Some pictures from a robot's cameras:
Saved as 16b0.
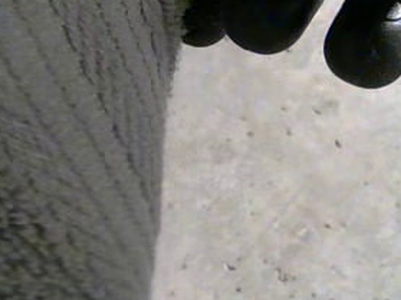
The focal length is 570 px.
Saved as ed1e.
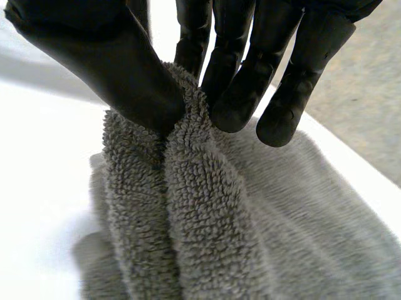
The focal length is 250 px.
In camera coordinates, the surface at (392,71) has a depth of 570 mm.
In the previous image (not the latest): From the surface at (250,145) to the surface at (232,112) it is 43 mm.
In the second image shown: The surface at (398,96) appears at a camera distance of 559 mm.
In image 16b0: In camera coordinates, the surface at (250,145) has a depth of 604 mm.
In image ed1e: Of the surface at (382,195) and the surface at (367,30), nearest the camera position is the surface at (382,195).
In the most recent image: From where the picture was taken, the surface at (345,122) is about 648 mm away.
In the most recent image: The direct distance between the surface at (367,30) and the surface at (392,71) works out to 127 mm.
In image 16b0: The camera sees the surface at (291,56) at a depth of 670 mm.
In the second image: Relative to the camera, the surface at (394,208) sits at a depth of 443 mm.
